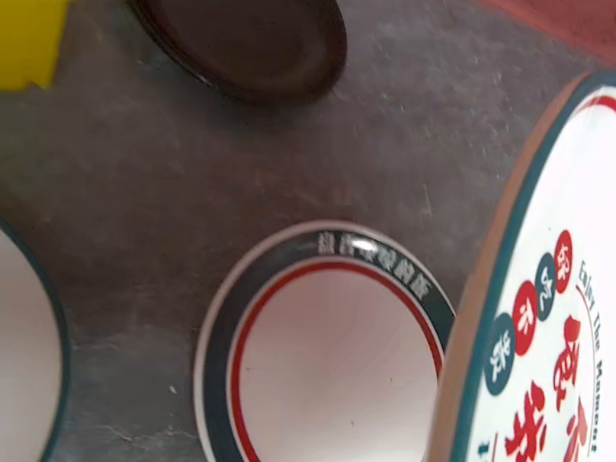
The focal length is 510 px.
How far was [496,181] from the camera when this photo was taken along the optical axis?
1.474 ft

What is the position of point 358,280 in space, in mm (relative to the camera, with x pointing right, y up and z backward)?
(36, -31, -343)

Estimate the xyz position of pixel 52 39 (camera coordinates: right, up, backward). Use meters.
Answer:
(-0.105, 0.077, -0.254)

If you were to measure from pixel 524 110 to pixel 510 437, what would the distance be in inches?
18.37

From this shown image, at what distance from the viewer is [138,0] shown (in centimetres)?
32.8

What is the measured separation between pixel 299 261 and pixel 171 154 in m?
0.094

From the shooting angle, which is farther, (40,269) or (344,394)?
(344,394)

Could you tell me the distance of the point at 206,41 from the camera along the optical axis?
35.3 centimetres

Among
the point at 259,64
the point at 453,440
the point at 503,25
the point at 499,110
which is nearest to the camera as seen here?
the point at 453,440

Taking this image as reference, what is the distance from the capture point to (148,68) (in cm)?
33.8

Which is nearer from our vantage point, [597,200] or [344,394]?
[597,200]

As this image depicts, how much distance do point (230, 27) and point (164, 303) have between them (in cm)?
18.0

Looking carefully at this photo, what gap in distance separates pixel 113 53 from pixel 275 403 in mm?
209

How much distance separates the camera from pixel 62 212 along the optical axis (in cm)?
28.8

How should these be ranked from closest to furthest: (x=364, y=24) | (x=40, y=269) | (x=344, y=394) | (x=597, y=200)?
(x=597, y=200) → (x=40, y=269) → (x=344, y=394) → (x=364, y=24)

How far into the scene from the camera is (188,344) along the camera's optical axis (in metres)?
0.292

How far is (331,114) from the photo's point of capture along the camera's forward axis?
0.391 metres

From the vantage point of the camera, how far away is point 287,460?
11.19 inches

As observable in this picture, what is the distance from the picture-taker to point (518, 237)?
0.259 feet

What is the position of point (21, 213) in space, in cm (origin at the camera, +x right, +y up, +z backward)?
(-13.0, 0.7, -28.0)

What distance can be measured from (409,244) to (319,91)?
121 mm

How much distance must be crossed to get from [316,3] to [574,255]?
315mm
